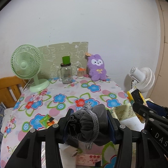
Input: what is distance between the green lid seen at 66,60 and the grey drawstring pouch seen at 87,124
a) 0.844 m
b) 0.476 m
Output: b
Input: Does the camera see the small jar seen at 80,73 from a shorter distance than the small colourful packet seen at 46,120?
a) Yes
b) No
Output: b
Input: How much distance separates the camera from the green desk fan seen at 26,67?
a) 0.356 m
b) 0.792 m
c) 0.531 m
Output: a
Input: Distance of the floral tablecloth seen at 61,98 relative to the purple plush bunny seen at 97,68?
a) 0.215 m
b) 0.140 m
c) 0.508 m
d) 0.330 m
Output: d
Input: i need the depth for the grey drawstring pouch seen at 87,124
a) 0.229 m
b) 0.128 m
c) 0.071 m
Output: c
Input: Checking: how far is the box seen at 123,112 from my camera right now?
a) 0.451 m
b) 0.065 m
c) 0.125 m
d) 0.237 m
Output: d
Input: Is the floral tablecloth seen at 61,98 farther from the camera than the purple plush bunny seen at 97,68, or is it the other way around?
a) the purple plush bunny
b) the floral tablecloth
Output: a
Input: In three-dimensional space, how far apart are the green desk fan seen at 26,67 and the point at 75,61?
a) 0.131 m
b) 0.226 m
c) 0.388 m
d) 0.666 m
Output: c
